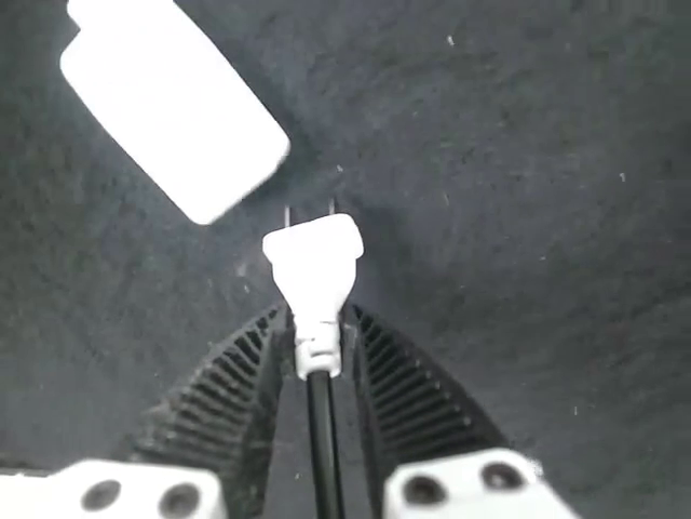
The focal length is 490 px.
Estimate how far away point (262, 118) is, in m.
0.12
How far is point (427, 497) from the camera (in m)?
0.07
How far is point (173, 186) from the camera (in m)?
0.12
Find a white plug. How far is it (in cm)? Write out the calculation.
Position in the image: (313, 254)
Opposite edges: (306, 223), (339, 342)
Size in pixels = sqrt((339 - 306)^2 + (342 - 223)^2) = 123 px
Real size: about 3.2 cm
Depth = focal length * real size / size in pixels = 490 * 3.2 / 123 = 12.7 cm
